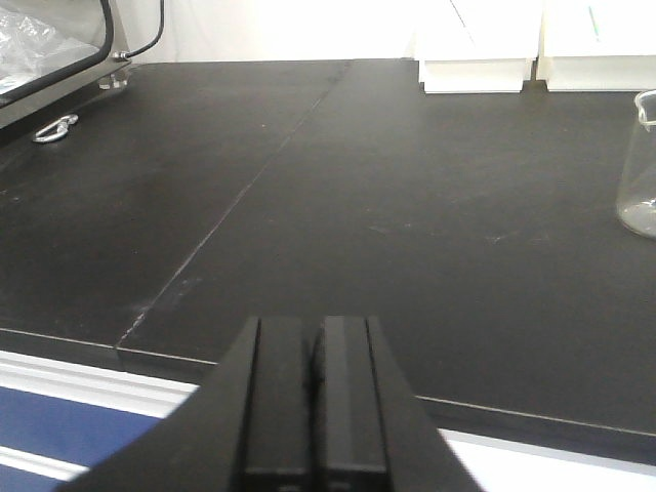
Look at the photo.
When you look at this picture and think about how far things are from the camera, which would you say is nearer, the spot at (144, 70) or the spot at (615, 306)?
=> It looks like the spot at (615, 306) is nearer.
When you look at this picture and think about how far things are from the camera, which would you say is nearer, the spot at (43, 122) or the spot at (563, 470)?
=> It looks like the spot at (563, 470) is nearer.
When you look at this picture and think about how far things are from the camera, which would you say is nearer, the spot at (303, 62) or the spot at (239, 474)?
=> It looks like the spot at (239, 474) is nearer.
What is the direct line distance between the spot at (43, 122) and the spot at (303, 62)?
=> Roughly 47.7 cm.
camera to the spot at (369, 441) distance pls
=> Estimated at 7.5 cm.
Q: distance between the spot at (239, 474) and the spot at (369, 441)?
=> The distance is about 1.9 cm.
